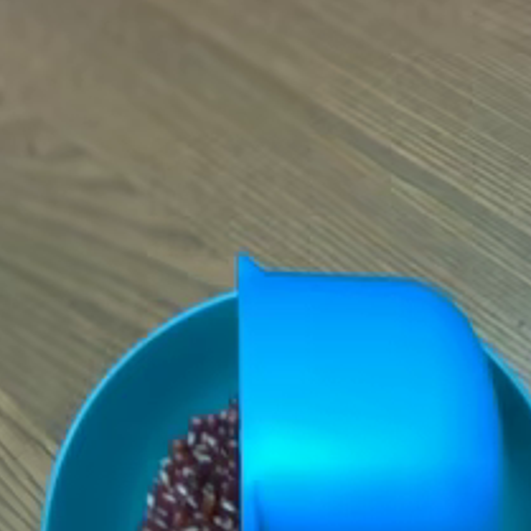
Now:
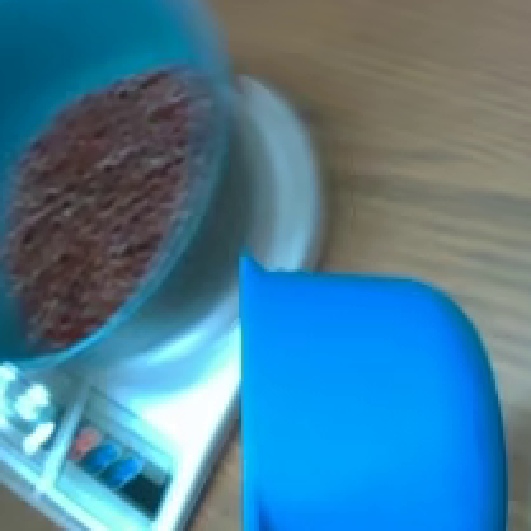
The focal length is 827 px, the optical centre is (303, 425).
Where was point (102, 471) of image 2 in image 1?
out of view
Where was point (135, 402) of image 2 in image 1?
out of view
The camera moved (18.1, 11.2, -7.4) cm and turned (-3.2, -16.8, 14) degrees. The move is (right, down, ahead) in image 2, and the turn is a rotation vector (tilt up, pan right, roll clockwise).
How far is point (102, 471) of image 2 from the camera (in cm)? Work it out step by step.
Match in image 1: out of view, so can't triangulate
Estimated depth ~ 39.4 cm
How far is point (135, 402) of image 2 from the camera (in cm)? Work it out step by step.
Match in image 1: out of view, so can't triangulate
Estimated depth ~ 38.6 cm
